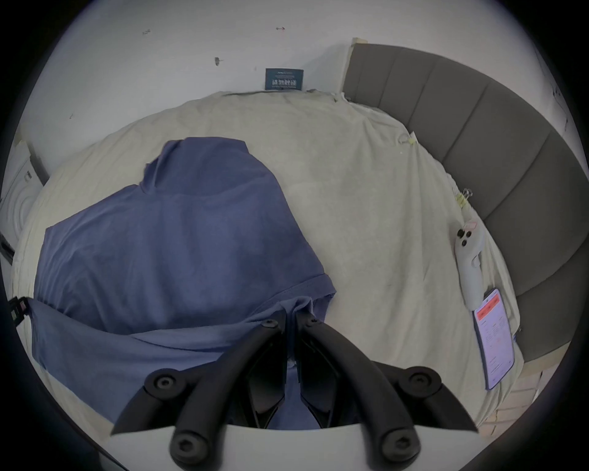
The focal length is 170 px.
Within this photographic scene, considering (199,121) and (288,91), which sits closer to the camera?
(199,121)

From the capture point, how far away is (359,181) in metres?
0.232

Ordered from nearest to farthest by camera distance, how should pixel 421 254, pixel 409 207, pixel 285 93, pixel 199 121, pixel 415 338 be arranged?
pixel 415 338 < pixel 421 254 < pixel 409 207 < pixel 199 121 < pixel 285 93

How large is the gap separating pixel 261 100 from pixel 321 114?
0.776 feet

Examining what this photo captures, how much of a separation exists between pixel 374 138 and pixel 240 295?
1.257ft

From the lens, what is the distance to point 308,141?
0.284 metres

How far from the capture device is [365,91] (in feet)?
1.495

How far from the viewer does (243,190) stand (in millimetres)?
196

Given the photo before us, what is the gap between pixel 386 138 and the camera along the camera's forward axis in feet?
1.067

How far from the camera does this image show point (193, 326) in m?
0.124

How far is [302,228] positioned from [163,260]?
15.4 cm

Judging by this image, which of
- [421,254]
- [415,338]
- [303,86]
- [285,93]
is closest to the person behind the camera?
[415,338]

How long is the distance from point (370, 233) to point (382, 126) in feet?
1.124

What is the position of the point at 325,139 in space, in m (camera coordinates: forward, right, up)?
(0.293, 0.058, 0.182)

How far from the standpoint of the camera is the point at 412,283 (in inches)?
6.30

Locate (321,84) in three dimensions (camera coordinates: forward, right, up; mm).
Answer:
(646, 133, 756)

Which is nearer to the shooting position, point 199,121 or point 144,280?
point 144,280

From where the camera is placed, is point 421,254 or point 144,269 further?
point 421,254

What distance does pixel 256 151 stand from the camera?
25.7 centimetres

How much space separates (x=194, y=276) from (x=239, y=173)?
0.450 feet

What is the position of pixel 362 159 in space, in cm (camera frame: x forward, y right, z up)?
(26.1, 11.4, 12.7)

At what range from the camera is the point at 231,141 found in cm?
24.3

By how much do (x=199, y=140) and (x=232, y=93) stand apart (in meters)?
0.584
